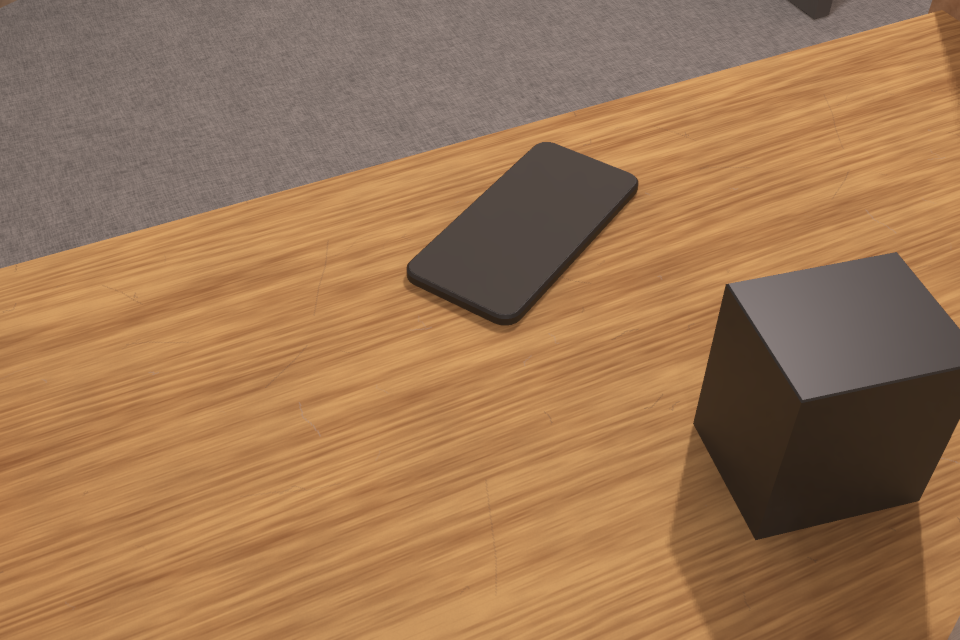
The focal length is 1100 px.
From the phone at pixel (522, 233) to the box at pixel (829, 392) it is 24.7 cm.
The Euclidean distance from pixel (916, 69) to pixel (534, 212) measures 33.2 cm.
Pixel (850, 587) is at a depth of 48.9 cm.
